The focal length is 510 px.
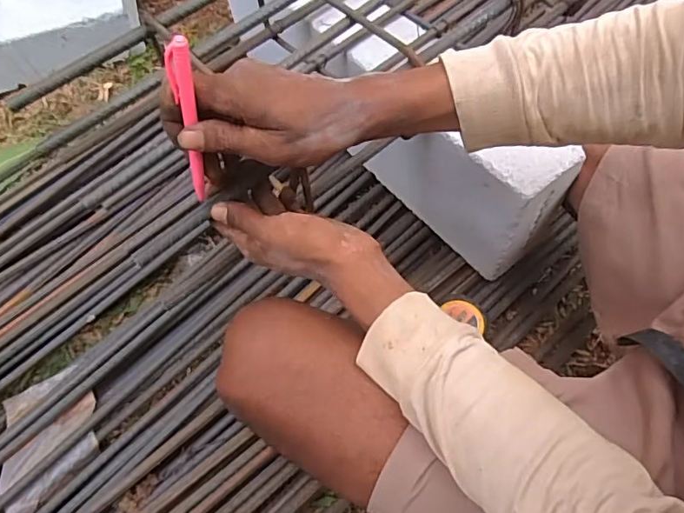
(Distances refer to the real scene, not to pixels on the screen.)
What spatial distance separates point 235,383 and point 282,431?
5.0 centimetres

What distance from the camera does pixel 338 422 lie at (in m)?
0.365

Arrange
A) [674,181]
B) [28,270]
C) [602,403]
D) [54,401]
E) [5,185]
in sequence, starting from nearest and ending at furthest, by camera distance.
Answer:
1. [602,403]
2. [674,181]
3. [54,401]
4. [28,270]
5. [5,185]

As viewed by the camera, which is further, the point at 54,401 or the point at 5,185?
the point at 5,185

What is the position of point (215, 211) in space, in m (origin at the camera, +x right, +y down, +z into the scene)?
(-0.099, -0.035, 0.404)

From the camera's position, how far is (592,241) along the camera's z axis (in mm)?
542

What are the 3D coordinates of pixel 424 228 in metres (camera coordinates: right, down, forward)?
(0.118, -0.040, 0.725)

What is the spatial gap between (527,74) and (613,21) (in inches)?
2.49

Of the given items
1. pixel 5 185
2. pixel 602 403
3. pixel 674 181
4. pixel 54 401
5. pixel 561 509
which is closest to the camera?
pixel 561 509

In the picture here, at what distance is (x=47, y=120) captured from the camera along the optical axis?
3.108ft

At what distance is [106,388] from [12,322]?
178mm

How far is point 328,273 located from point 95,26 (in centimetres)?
81.8

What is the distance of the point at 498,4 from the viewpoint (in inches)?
19.78

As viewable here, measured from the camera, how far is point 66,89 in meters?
0.941

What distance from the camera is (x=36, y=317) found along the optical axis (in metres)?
0.730

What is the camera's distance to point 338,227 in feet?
1.275

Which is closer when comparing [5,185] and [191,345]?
[191,345]

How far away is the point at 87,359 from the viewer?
0.697 metres

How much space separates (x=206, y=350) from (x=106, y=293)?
17.7 cm

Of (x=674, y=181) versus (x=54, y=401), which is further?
(x=54, y=401)

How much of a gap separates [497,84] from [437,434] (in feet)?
0.770

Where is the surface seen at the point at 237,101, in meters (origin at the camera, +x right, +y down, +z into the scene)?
(-0.066, -0.098, 0.324)

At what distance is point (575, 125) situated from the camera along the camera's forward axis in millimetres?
349
